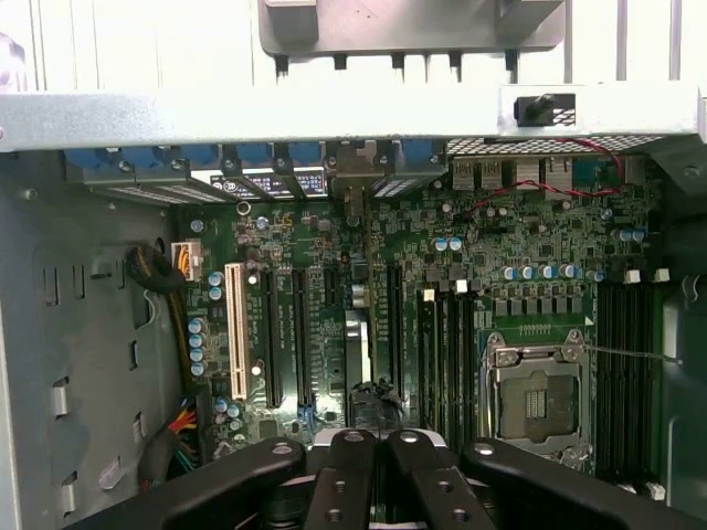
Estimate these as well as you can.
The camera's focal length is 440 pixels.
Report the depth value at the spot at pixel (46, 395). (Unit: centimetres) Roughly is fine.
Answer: around 16 cm
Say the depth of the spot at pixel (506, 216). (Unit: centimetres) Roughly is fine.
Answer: around 29 cm
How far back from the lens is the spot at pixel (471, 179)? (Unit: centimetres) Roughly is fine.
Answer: around 27 cm
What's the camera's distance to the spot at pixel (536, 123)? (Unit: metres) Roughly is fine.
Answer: around 0.13 m
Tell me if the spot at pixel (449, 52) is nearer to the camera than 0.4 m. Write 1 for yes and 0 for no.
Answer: 1
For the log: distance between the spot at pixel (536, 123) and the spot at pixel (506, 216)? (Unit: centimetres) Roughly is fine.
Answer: around 16 cm
